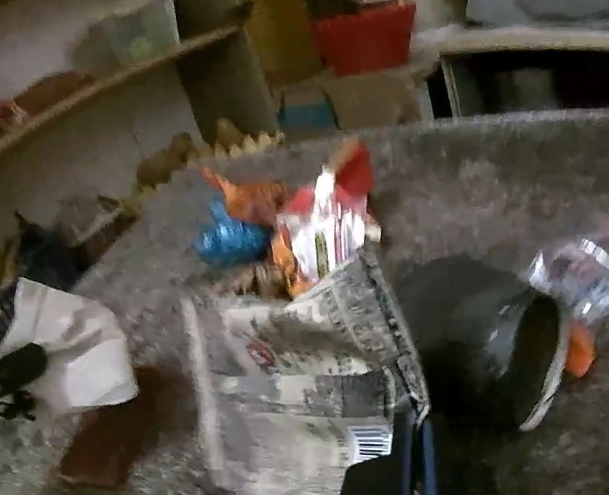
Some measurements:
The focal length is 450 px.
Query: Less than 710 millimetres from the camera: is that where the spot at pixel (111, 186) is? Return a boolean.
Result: False
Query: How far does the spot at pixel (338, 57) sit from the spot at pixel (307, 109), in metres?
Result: 0.13 metres
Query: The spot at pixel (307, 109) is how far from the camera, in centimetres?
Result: 91 centimetres
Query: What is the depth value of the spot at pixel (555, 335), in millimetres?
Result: 153 millimetres
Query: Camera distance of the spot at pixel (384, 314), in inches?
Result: 5 inches
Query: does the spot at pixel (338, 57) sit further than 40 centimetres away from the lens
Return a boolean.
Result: True
